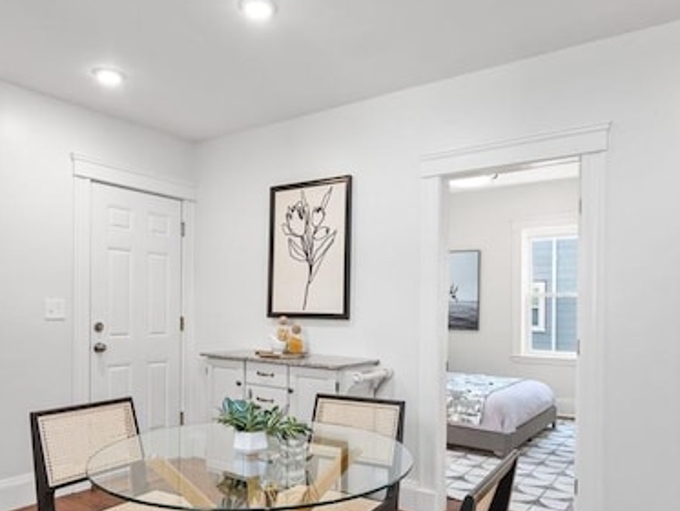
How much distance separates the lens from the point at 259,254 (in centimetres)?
408

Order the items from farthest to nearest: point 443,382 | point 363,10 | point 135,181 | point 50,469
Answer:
point 135,181 → point 443,382 → point 363,10 → point 50,469

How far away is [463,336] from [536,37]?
4.46m

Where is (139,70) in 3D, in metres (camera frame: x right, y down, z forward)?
(-1.12, -1.02, 3.17)

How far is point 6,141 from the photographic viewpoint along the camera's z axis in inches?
131

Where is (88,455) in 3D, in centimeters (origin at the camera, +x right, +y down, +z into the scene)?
(-98, 78, 208)

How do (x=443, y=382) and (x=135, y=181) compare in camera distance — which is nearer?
(x=443, y=382)

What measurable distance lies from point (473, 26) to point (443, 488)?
8.14 ft

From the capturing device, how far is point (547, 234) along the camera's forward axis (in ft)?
20.6

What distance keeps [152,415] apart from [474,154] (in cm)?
287

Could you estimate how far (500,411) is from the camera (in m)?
4.28

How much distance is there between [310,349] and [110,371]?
4.57 ft

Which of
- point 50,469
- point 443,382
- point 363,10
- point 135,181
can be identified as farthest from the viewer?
point 135,181

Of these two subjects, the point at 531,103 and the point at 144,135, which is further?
the point at 144,135

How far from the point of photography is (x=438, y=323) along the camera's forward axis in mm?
3219

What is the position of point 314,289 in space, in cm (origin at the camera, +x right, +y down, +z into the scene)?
(-17, 24, 372)

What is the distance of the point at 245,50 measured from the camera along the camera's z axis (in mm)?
2926

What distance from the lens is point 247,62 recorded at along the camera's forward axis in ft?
10.1

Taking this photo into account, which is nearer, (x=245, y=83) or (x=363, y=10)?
(x=363, y=10)

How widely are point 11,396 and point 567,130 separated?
3.46m

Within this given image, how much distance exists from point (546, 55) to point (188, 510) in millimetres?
2711

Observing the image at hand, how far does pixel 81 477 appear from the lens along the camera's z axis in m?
2.00

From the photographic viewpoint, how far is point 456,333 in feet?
22.2
